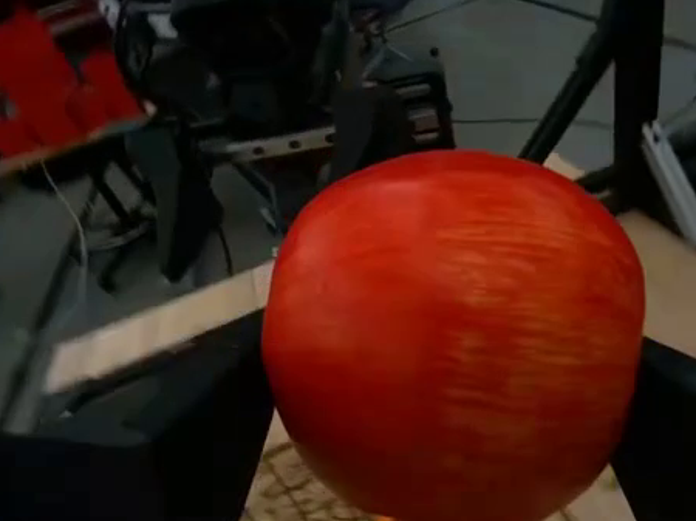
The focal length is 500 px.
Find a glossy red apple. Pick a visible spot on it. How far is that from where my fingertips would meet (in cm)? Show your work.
Where the fingertips would meet: at (436, 342), depth ≈ 11.0 cm
Glossy red apple: at (452, 331), depth ≈ 6.5 cm
Ahead = object depth − fingertip depth = 6.5 − 11.0 = -4.5 cm
Right of the fingertips ≈ -0.2 cm
Down from the fingertips ≈ -0.9 cm
Straight-line distance = √(ahead² + right² + down²) = √((-4.5)² + (-0.2)² + (-0.9)²) = 4.6 cm
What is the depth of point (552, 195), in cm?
7.4
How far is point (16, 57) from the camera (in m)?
1.603
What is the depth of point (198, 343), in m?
0.596
